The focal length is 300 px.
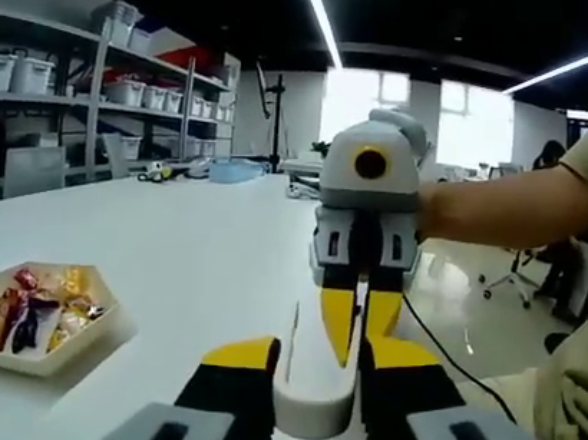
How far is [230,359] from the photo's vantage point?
91mm

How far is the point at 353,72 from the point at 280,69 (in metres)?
1.45

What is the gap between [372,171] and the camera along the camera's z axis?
20.7 cm

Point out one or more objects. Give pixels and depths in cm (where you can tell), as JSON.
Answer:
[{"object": "white hexagonal tray", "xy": [35, 317]}, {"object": "smooth white tabletop", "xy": [195, 255], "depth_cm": 49.3}]

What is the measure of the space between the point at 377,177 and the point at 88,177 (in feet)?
8.41

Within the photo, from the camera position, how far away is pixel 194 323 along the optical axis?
304mm

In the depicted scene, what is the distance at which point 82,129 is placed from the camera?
2.35 meters

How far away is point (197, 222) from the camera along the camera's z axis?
69.4 centimetres

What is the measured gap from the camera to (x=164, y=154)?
11.875 ft

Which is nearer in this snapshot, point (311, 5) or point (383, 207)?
point (383, 207)

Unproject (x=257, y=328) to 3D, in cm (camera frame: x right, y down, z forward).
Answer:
(-4.0, 11.7, 30.9)

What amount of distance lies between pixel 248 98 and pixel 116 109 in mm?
3122

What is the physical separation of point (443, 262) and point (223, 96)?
399.9 cm

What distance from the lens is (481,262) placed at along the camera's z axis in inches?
103.56

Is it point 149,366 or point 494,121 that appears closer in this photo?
point 149,366

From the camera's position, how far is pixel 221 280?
1.369 ft

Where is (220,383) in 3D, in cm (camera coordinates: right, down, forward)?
(-2.2, 4.7, 7.6)

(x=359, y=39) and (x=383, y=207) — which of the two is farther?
(x=359, y=39)
